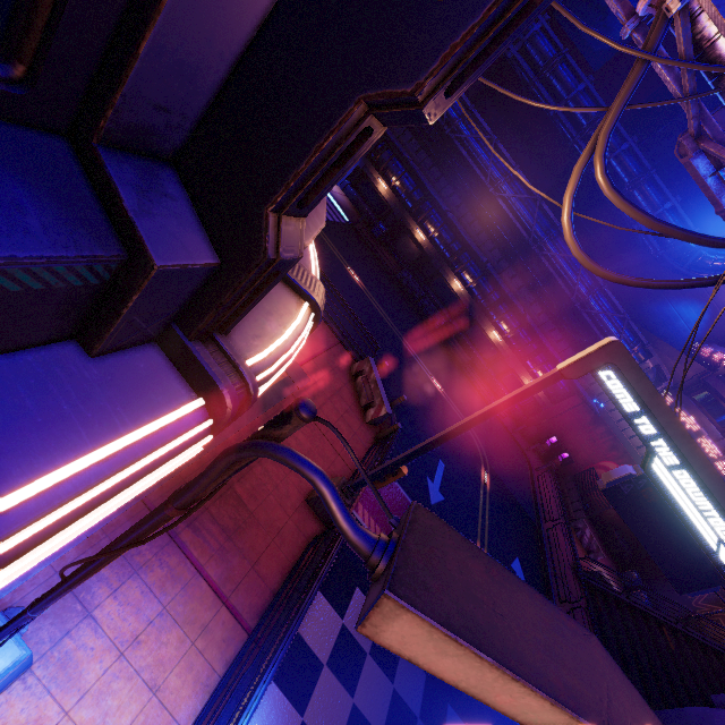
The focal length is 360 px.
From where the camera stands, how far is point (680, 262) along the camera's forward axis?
2633 cm

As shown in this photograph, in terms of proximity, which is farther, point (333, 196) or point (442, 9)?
point (333, 196)

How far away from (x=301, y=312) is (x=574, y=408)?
30.5 metres

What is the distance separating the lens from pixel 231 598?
6312mm

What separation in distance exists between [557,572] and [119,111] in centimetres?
2329

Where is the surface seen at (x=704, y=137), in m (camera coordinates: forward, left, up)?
(6.98, -6.58, 4.33)

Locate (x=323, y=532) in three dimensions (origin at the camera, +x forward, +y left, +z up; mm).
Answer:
(8117, 875, -3818)

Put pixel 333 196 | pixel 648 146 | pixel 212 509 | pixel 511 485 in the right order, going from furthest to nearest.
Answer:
pixel 648 146 > pixel 333 196 > pixel 511 485 > pixel 212 509

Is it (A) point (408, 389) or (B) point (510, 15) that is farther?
(A) point (408, 389)

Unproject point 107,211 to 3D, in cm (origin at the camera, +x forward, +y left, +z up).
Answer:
(164, 115, 68)

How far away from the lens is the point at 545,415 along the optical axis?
29484 mm

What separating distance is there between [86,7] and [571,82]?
33450mm

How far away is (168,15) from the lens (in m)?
1.33

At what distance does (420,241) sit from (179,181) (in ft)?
95.4

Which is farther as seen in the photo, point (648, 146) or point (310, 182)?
point (648, 146)

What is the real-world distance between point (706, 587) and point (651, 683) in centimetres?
1546

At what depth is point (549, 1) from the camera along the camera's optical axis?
1548 mm

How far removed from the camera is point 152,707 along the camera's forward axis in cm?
484

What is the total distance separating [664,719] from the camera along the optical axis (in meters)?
12.5

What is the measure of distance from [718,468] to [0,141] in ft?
125

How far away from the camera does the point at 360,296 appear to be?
20.0 metres

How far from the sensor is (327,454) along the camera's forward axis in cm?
1030

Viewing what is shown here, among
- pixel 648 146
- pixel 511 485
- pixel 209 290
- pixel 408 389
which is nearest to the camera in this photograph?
pixel 209 290
